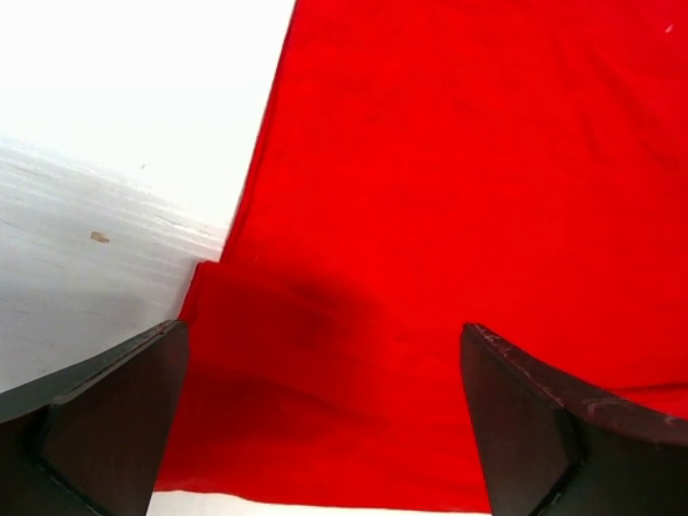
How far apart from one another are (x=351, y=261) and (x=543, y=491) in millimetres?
137

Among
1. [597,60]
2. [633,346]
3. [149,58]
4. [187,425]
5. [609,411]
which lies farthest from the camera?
[633,346]

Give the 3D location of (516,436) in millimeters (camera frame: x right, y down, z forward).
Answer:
(36, 37, 101)

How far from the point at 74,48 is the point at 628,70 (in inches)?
9.35

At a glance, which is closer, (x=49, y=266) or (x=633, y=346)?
(x=49, y=266)

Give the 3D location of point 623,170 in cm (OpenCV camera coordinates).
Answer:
(14.4, -4.5, 25.3)

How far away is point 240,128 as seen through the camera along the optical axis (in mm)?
182

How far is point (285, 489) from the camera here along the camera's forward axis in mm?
230

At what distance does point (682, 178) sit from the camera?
270mm

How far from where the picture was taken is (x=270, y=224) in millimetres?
195

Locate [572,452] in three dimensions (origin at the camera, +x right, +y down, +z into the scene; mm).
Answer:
(36, 31, 76)

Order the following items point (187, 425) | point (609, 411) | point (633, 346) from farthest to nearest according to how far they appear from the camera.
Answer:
point (633, 346)
point (187, 425)
point (609, 411)

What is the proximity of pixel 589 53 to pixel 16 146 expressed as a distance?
0.24 metres

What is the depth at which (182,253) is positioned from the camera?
0.19 meters

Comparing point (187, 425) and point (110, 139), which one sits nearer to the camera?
point (110, 139)

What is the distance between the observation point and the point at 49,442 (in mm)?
79

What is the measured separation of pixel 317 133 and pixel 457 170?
0.220 ft

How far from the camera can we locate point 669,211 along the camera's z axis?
0.27m

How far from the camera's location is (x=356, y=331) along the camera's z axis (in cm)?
22.1

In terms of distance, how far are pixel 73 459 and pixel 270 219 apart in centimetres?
12.1

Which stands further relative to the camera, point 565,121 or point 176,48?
point 565,121

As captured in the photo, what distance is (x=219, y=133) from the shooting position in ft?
0.59

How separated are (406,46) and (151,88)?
0.10 meters
